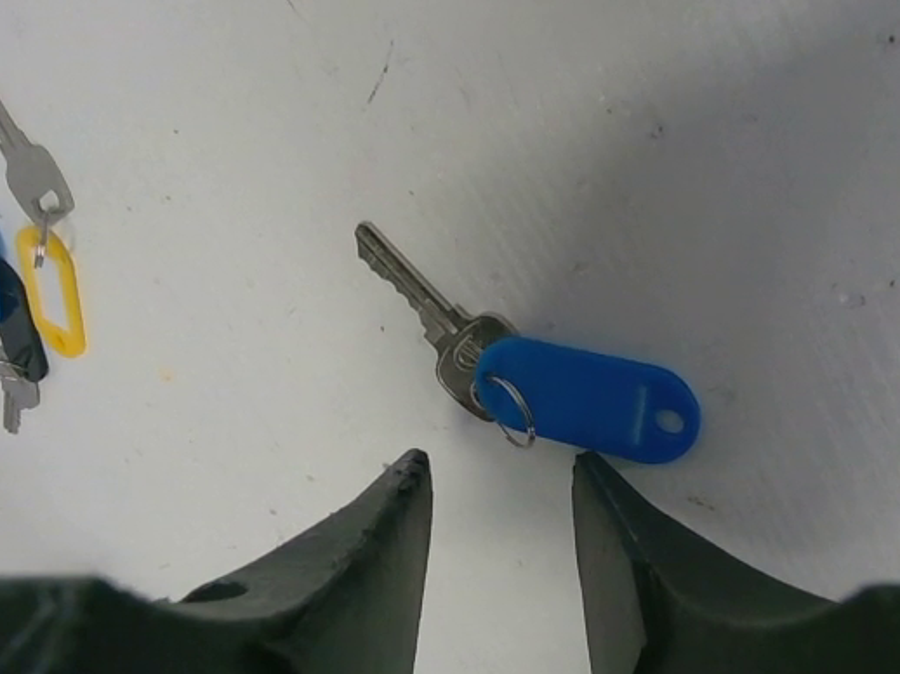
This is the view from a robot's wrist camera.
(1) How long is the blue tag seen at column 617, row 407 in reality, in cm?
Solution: 4.8 centimetres
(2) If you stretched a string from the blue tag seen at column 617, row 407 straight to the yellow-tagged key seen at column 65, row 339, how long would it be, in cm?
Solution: 20.2 centimetres
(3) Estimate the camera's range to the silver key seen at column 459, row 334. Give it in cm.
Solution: 15.0 centimetres
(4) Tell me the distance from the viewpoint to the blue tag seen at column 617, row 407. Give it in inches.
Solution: 5.4 inches
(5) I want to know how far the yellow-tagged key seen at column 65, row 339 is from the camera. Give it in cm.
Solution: 23.3 centimetres
